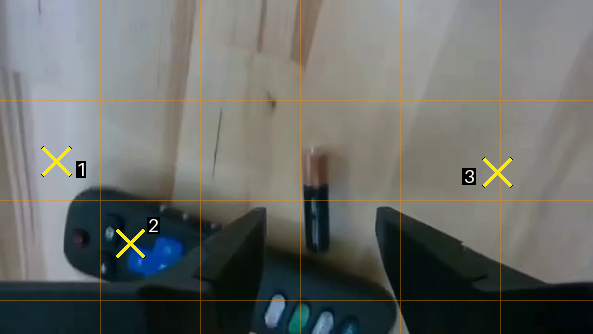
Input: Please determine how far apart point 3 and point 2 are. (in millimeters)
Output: The distance is about 145 mm.
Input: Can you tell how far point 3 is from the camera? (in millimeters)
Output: Around 115 mm.
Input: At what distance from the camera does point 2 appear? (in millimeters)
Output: Its depth is about 116 mm.
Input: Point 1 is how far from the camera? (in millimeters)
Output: It's about 127 mm away.
